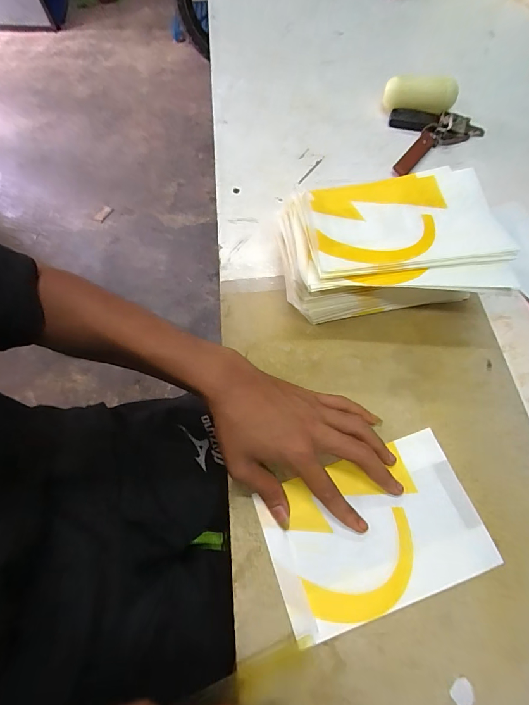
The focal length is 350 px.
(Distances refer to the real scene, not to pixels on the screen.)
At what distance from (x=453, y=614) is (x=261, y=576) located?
14.8 cm

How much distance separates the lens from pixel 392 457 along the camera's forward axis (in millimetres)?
311

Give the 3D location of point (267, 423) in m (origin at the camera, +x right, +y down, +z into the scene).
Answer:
(0.003, 0.056, 0.279)

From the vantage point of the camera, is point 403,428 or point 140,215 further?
point 140,215

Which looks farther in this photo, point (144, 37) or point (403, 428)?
point (144, 37)

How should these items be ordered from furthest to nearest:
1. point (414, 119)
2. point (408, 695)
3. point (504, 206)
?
point (414, 119), point (504, 206), point (408, 695)

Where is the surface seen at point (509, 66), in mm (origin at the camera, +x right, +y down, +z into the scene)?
(361, -423, 522)

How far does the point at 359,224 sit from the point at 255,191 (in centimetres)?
20.0

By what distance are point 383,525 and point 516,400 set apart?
0.17 meters

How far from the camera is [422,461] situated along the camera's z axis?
12.41 inches

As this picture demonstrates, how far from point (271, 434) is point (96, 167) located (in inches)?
78.34

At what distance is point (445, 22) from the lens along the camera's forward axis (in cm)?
59.9

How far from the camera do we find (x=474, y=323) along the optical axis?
0.37 meters

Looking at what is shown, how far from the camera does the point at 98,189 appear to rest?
1.61 m

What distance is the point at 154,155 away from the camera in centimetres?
160.4

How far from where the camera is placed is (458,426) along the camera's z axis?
1.072 ft

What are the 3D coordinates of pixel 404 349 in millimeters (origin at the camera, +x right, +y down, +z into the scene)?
(142, -3, 360)

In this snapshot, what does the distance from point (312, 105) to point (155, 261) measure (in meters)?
0.95

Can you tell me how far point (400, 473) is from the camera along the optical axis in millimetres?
308

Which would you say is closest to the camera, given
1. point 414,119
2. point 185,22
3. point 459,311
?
point 459,311

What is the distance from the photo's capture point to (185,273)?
1.28 meters

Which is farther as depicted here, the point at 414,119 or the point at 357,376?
the point at 414,119

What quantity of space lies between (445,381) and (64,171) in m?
2.03
